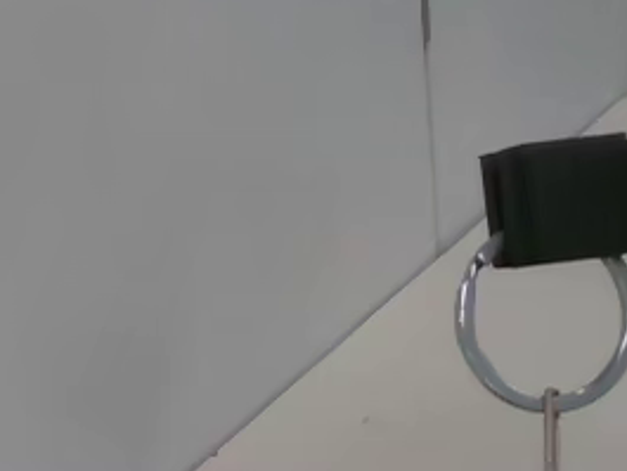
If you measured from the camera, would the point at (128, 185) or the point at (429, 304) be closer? The point at (128, 185).
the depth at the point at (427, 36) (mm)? 608 millimeters.
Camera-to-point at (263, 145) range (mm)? 532 millimeters.
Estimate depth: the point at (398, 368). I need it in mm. 599 millimeters.
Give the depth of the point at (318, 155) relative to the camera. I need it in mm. 563 millimeters.
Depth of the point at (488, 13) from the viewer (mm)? 645 millimeters.
